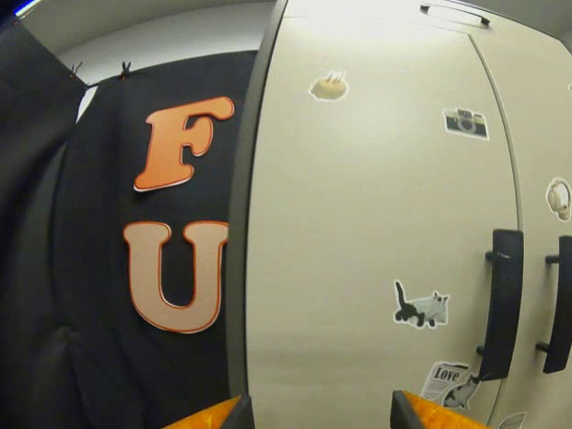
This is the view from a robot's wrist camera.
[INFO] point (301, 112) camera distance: 25.6 centimetres
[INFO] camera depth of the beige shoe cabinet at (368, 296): 21.0 centimetres
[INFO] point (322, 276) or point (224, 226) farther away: point (224, 226)
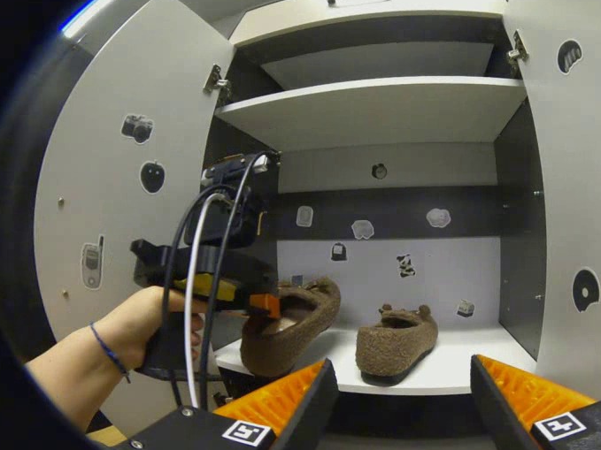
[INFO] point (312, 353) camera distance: 45.8 centimetres
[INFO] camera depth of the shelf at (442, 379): 29.2 centimetres
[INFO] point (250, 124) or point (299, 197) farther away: point (299, 197)
